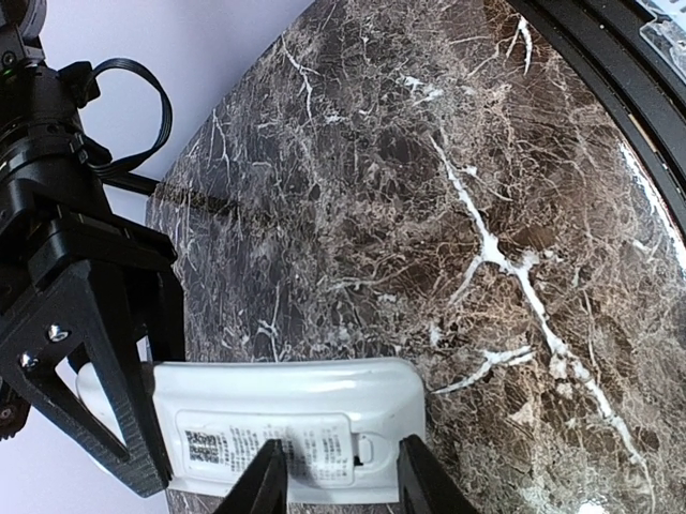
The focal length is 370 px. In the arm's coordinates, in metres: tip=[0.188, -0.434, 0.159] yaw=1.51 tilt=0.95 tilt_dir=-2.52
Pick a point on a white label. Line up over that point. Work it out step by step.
White label: pixel (222, 443)
Going straight down, the gripper lands at: (349, 450)
Error right in the image ~ -0.033 m
Error up in the image ~ -0.001 m
Image right, in the arm's axes = (cos(yaw), sin(yaw)) = (cos(1.51), sin(1.51)) = (0.061, 0.998)
Image up, in the arm's axes = (-sin(yaw), cos(yaw)) = (-0.998, 0.061)
Move = error right * image right + error up * image up = -0.033 * (0.061, 0.998) + (-0.001) * (-0.998, 0.061) = (-0.001, -0.033) m
Target = tip + move = (0.188, -0.434) + (-0.001, -0.033) = (0.187, -0.467) m
Length of the move = sqrt((-0.001)**2 + (-0.033)**2) = 0.033 m
Already lined up (within 0.02 m)? 0.033 >= 0.02, so no
